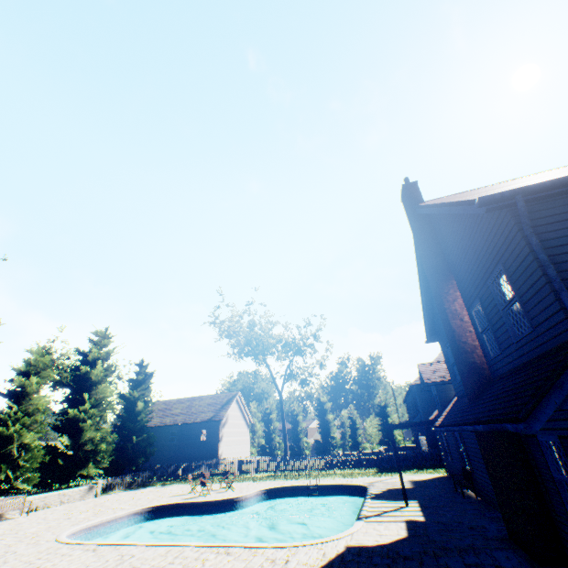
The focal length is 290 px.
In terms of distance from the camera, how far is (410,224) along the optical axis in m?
12.4

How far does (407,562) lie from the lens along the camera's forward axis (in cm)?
720

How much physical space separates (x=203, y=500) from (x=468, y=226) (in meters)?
19.4

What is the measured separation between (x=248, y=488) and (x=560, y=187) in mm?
23042

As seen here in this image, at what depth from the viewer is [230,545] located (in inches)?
362

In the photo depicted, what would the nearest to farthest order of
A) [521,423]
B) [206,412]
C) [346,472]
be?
[521,423] < [346,472] < [206,412]

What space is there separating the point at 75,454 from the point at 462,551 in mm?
27033

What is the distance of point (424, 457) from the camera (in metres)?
24.6

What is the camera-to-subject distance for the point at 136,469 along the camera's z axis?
1163 inches

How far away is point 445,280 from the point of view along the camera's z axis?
10.3 metres

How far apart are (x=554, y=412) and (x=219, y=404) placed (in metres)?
45.4

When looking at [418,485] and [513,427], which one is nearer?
[513,427]

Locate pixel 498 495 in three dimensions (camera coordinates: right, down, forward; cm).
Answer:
(610, 600, 829)

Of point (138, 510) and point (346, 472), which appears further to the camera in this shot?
point (346, 472)

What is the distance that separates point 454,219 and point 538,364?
4861mm

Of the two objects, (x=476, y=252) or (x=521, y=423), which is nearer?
(x=521, y=423)

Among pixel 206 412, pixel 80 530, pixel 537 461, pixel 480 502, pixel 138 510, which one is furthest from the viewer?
pixel 206 412

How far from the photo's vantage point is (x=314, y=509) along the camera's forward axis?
1928 centimetres

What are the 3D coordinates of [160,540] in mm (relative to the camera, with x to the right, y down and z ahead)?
(-6848, 14220, 16257)

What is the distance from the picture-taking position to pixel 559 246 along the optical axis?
5382 millimetres

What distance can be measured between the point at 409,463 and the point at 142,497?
20904mm

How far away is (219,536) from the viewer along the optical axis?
16373 millimetres

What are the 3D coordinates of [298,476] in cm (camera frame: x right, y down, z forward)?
(115, 1573, 2387)
